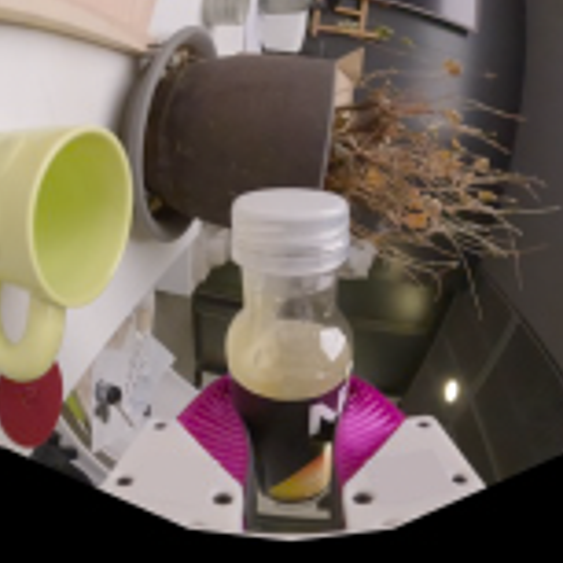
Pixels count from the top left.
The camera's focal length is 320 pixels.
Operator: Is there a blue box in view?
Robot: No
Operator: Nearer to camera: the spot at pixel (347, 274), or the dark round pot at (241, 126)? (Use "not visible" if it's out of view.)
Robot: dark round pot at (241, 126)
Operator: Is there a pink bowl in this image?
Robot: No
